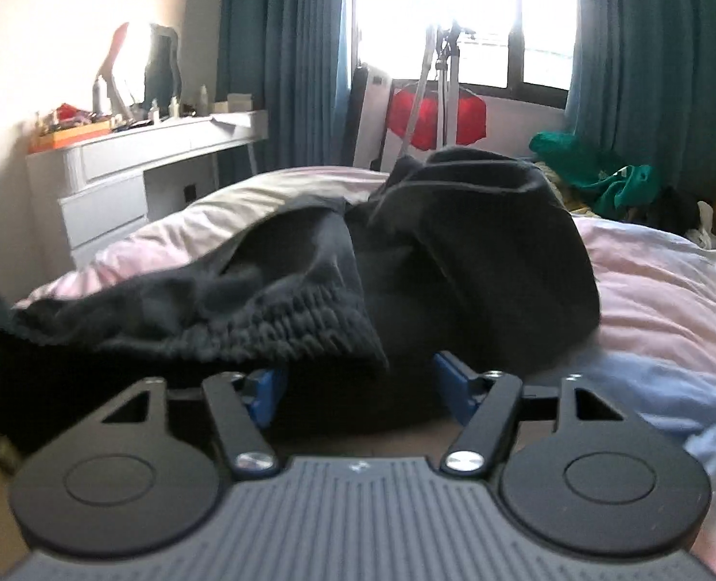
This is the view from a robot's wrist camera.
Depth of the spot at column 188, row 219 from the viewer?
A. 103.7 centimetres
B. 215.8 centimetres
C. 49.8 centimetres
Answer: C
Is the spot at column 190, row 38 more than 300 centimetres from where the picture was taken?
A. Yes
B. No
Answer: B
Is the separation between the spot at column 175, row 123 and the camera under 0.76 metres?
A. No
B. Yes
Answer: A
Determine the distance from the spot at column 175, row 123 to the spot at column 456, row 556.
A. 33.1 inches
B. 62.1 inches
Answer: B
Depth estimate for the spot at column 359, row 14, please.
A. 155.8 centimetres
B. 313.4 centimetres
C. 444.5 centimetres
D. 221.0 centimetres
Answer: A
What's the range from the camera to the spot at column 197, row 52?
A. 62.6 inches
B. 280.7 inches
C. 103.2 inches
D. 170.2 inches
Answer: A
